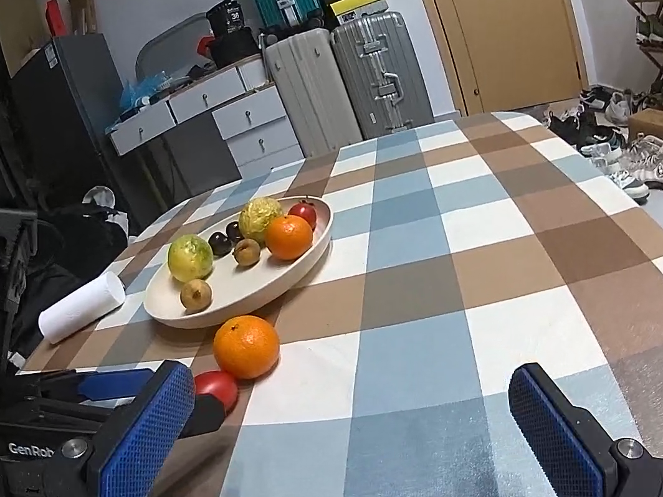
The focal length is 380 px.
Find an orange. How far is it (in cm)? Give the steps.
Position in the image: (245, 343)
Edge pixels: (232, 318), (260, 375)
Span in the image = √((260 − 232)² + (375 − 318)²) = 64 px
Actual span ≈ 3.9 cm
Depth = focal length × actual span / span in the image = 380 × 3.9 / 64 = 23.2 cm
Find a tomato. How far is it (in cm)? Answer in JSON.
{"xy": [217, 382], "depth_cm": 20.1}
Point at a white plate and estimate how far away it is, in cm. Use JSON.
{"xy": [162, 287], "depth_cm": 35.7}
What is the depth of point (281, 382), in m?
0.22
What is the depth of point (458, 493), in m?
0.13
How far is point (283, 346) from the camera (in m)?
0.25
